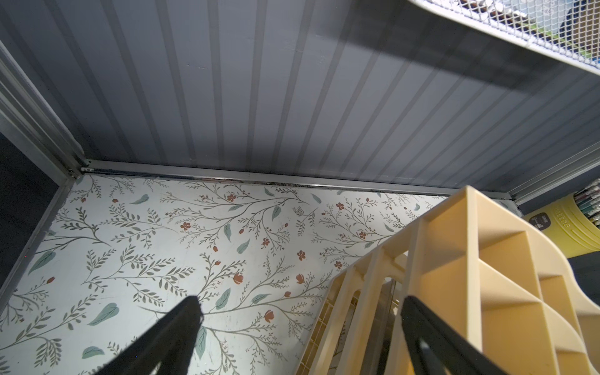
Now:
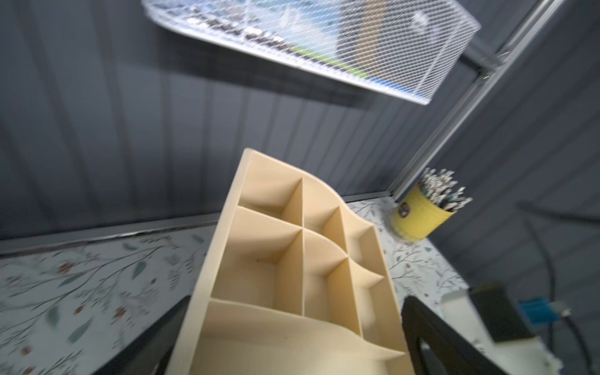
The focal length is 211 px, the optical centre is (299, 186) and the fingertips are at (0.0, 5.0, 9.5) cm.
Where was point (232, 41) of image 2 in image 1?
[472, 19]
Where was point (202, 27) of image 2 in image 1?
[452, 5]
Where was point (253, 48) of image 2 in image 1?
[489, 26]
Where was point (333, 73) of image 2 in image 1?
[559, 54]
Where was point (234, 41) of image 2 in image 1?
[474, 18]
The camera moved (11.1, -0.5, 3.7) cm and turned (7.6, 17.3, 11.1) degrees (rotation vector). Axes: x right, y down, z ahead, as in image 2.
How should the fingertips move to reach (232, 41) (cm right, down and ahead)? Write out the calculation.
In image 1: (472, 19)
Lens distortion: small
With the camera's turn undone = (472, 19) rotated by (-7.6, -17.3, -11.1) degrees = (352, 62)
Disparity in x = 352 − 232 = 120 px
Pixels from centre = 352 − 299 = 53 px
Depth = (focal length × move right − pixels from centre × move ahead) / disparity = (211 × 11.1 − 53 × 3.7) / 120 = (2342.1 − 196.1) / 120 = 2146 / 120 = 17.9 cm
Right of the camera ≈ -5.7 cm
Down from the camera ≈ -11.6 cm
From the fingertips = (right, down, depth) − fingertips = (-5.7, -11.6, 17.9) − (0.0, 5.0, 9.5) = (-5.7, -16.6, 8.4) cm
Between the fingers? no
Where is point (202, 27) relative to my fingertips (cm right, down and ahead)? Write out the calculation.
In image 1: (452, 5)
Lens distortion: small
With the camera's turn undone = (452, 5) rotated by (-7.6, -17.3, -11.1) degrees = (336, 52)
Disparity in x = 336 − 202 = 134 px
Pixels from centre = 336 − 299 = 37 px
Depth = (focal length × move right − pixels from centre × move ahead) / disparity = (211 × 11.1 − 37 × 3.7) / 134 = (2342.1 − 136.9) / 134 = 2205.2 / 134 = 16.5 cm
Right of the camera ≈ -7.6 cm
Down from the camera ≈ -11.8 cm
From the fingertips = (right, down, depth) − fingertips = (-7.6, -11.8, 16.5) − (0.0, 5.0, 9.5) = (-7.6, -16.8, 7.0) cm
Between the fingers? no
